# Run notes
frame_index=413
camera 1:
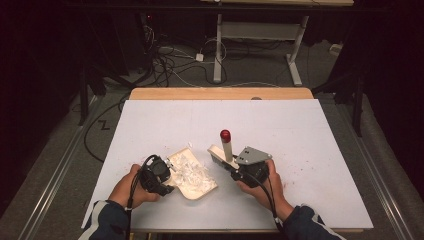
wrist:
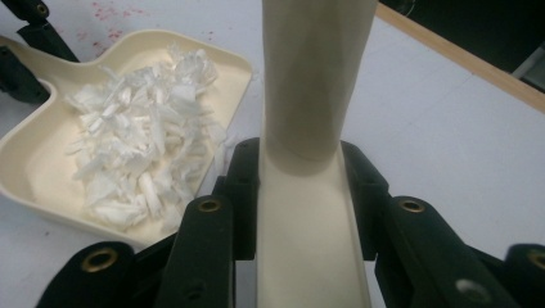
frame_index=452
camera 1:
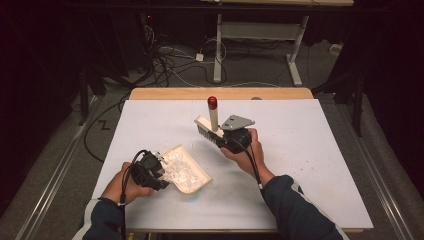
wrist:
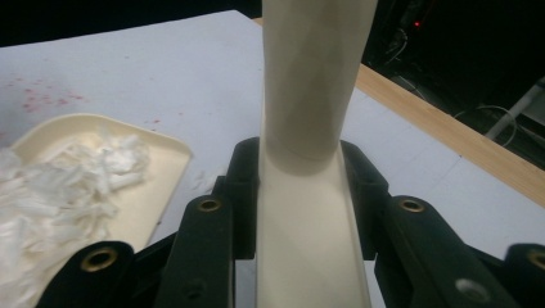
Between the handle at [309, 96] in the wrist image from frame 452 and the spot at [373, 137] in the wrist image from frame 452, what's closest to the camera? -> handle at [309, 96] in the wrist image from frame 452
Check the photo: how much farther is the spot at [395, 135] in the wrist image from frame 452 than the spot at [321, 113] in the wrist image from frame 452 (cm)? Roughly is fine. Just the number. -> 21
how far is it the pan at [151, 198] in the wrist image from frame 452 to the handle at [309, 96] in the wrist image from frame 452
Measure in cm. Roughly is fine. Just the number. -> 17
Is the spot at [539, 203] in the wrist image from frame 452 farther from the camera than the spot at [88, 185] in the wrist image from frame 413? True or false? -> true
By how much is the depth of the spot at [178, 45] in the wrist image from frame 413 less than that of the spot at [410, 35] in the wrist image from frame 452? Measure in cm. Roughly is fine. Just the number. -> 138
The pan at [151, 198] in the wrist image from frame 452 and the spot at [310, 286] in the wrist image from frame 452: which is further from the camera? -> pan at [151, 198] in the wrist image from frame 452
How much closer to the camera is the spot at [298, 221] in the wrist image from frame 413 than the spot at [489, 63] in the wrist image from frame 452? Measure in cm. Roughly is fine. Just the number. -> 126
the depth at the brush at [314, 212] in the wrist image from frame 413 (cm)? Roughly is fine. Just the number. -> 8
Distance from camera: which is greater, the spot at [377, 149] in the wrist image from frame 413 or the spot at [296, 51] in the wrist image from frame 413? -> spot at [377, 149] in the wrist image from frame 413
